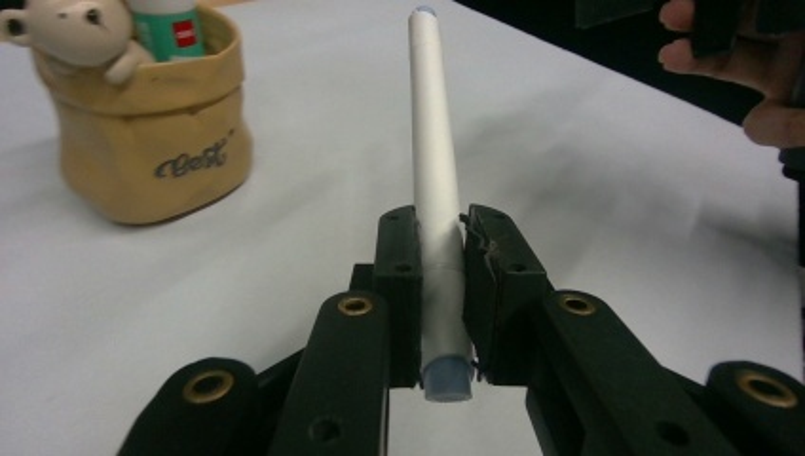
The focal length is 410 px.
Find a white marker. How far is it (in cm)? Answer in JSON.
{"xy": [431, 143], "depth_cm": 10.5}
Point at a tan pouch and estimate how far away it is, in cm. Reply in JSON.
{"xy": [143, 133], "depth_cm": 16.2}
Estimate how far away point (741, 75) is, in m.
0.22
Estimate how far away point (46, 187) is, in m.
0.20
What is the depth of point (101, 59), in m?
0.14
